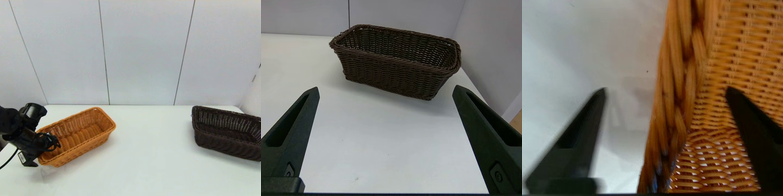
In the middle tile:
Looking at the picture, what's the actual width of the dark basket near <396, 62>? The dark basket near <396, 62> has a width of 260 mm.
Please report the distance between the lens and the dark basket near <396, 62>. The depth of the dark basket near <396, 62> is 349 mm.
